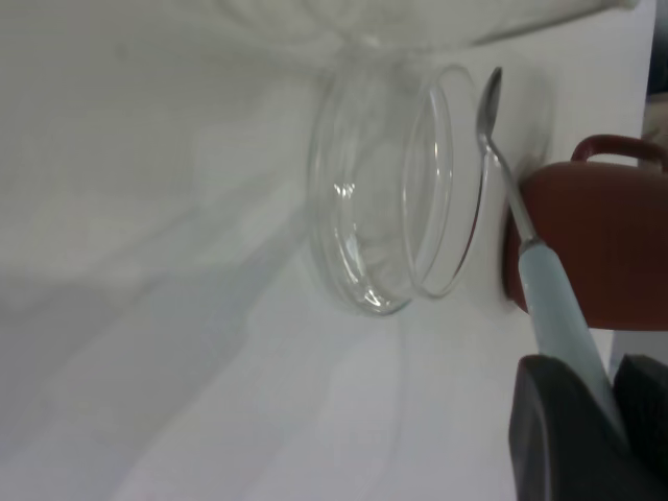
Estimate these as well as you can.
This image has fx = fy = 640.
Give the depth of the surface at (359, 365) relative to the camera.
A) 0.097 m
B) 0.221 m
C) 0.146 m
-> B)
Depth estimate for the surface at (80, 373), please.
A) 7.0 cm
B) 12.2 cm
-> B)
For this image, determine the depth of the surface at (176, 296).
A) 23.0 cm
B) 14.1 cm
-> B)
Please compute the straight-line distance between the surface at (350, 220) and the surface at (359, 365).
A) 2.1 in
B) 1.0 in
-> A)
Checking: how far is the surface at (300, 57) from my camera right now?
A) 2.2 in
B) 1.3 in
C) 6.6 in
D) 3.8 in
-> C)
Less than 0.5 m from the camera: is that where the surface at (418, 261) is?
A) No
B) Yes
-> B)
